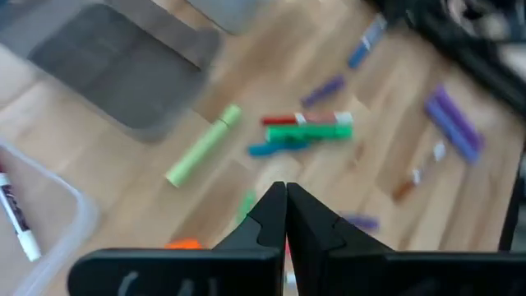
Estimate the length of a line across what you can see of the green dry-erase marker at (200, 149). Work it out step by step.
Actual size: about 12.0 cm
Edges: (171, 182), (238, 107)
Apparent size = sqrt((238 - 171)^2 + (182 - 107)^2) = 101 px
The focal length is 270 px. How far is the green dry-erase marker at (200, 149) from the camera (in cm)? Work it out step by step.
Depth = focal length * actual size / apparent size = 270 * 12.0 / 101 = 32.1 cm
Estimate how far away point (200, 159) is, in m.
0.311
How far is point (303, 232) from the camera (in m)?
0.077
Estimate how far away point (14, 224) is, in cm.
25.6
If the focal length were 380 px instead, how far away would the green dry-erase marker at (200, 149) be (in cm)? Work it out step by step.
Depth = focal length * actual size / apparent size = 380 * 12.0 / 101 = 45.1 cm
